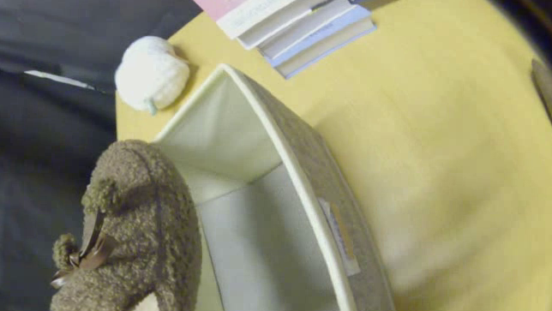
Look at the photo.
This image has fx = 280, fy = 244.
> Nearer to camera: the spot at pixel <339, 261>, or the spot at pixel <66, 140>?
the spot at pixel <339, 261>
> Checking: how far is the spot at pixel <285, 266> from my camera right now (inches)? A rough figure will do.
11 inches
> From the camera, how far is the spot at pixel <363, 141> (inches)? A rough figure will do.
12 inches
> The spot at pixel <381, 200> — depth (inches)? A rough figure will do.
11 inches
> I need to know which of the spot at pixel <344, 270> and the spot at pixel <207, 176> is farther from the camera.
the spot at pixel <207, 176>
